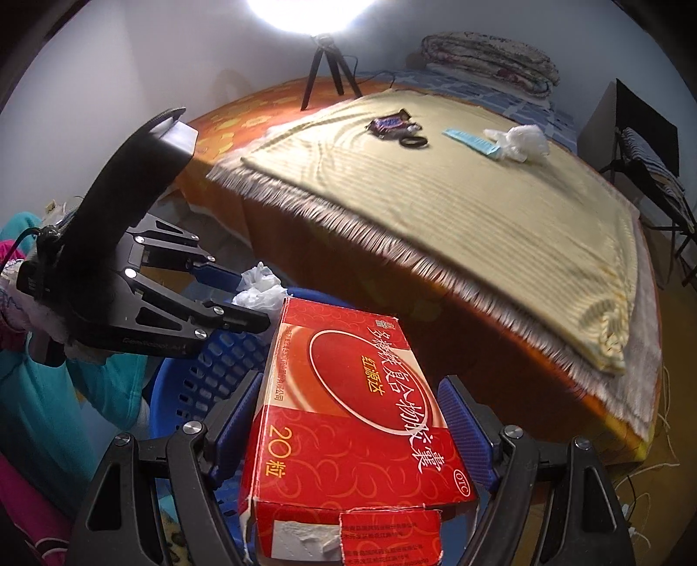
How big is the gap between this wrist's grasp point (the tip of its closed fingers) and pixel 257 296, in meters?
0.11

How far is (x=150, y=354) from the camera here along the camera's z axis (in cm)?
10.9

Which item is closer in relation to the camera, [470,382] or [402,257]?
[402,257]

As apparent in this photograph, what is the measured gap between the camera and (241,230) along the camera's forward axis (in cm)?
45.4

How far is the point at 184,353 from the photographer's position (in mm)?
122

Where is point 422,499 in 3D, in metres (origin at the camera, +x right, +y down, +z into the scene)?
(0.021, 0.058, 0.061)

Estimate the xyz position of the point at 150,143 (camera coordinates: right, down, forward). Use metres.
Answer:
(-0.073, -0.058, 0.064)

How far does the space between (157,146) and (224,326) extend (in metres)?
0.12

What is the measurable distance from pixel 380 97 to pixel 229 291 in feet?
1.76

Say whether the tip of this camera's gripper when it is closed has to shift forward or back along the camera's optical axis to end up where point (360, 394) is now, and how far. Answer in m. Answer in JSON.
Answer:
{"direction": "back", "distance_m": 0.027}

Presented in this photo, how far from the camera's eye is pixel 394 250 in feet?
0.73

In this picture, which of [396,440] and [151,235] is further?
[151,235]

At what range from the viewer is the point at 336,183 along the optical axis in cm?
27.0

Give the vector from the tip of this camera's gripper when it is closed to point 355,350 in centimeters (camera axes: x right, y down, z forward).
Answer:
(0.1, -1.3, 0.3)

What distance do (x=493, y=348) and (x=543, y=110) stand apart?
53.03 inches

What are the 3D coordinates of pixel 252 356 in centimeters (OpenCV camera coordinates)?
(-12.9, 7.1, 33.0)

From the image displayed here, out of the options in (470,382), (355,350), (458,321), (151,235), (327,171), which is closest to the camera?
(355,350)

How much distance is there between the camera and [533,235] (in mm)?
227

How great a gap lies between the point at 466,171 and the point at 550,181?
15.9 centimetres

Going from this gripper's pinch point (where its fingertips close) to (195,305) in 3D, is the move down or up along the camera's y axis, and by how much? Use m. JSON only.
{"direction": "up", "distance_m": 0.035}

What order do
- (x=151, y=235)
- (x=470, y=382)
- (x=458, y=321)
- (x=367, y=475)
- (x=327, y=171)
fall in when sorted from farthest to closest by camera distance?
(x=327, y=171) → (x=470, y=382) → (x=458, y=321) → (x=151, y=235) → (x=367, y=475)

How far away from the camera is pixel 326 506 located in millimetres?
54

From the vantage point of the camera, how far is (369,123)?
14.33 inches

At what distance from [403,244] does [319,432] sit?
0.598 ft

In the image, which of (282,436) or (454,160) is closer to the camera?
(282,436)

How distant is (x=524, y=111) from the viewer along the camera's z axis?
657 mm

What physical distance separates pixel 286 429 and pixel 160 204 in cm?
94.6
